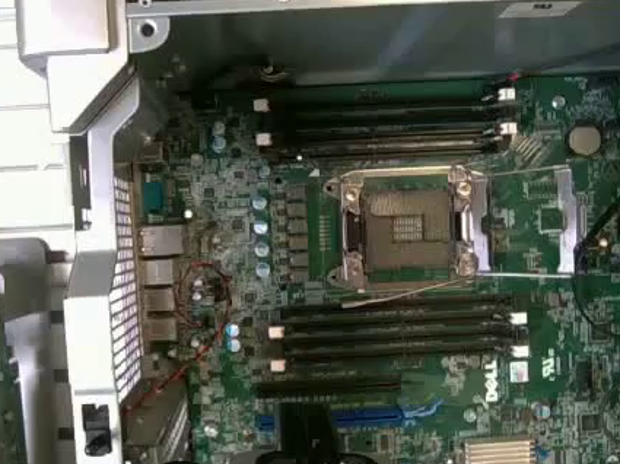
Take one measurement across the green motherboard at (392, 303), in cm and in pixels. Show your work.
True span: about 25.1 cm
Endpoints: (176, 308), (572, 300)
Span in the image = sqrt((572 - 176)^2 + (308 - 300)^2) = 396 px
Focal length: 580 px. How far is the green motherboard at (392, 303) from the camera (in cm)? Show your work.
Distance = focal length * true span / span in the image = 580 * 25.1 / 396 = 36.8 cm
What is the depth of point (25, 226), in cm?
37.9
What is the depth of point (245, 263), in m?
0.361
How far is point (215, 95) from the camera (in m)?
0.357
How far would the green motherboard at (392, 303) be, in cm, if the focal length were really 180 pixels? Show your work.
Distance = focal length * true span / span in the image = 180 * 25.1 / 396 = 11.4 cm
